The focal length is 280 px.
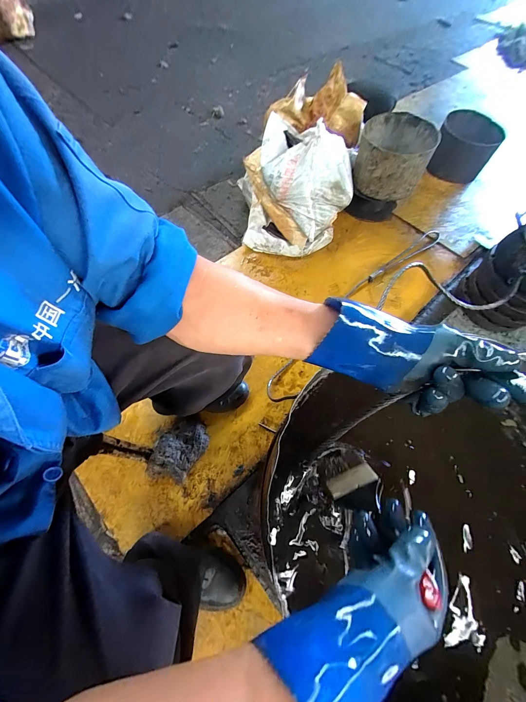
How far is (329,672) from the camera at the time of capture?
203 mm

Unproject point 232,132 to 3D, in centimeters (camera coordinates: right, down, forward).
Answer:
(-16.1, -113.6, 143.8)

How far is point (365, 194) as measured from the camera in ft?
3.739

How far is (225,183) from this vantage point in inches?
50.86

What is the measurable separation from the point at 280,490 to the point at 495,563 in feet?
1.089

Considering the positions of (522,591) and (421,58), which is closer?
(522,591)

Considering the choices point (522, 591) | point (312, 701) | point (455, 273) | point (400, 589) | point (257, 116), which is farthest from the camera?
point (257, 116)

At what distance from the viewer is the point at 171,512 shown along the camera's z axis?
72.3 cm

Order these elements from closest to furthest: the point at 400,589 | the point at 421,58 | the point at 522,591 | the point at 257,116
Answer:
the point at 400,589, the point at 522,591, the point at 257,116, the point at 421,58

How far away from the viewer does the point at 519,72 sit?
173.3cm

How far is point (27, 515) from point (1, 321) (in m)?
0.251

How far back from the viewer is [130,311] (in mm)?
272

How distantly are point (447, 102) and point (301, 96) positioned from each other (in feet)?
3.665

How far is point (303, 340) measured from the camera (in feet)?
1.001

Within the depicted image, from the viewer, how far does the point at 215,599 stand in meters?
0.612

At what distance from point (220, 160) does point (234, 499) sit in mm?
1475

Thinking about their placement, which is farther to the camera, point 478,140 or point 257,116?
point 257,116

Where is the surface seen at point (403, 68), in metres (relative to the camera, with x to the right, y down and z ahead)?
(0.890, -1.796, 1.753)

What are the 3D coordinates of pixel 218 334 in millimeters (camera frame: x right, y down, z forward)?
(-49, -19, 307)

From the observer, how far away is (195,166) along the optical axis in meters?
1.436

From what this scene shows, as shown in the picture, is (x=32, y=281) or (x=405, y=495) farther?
(x=405, y=495)

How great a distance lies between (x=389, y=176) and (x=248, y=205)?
0.558m

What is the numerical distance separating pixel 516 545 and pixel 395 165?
1134mm
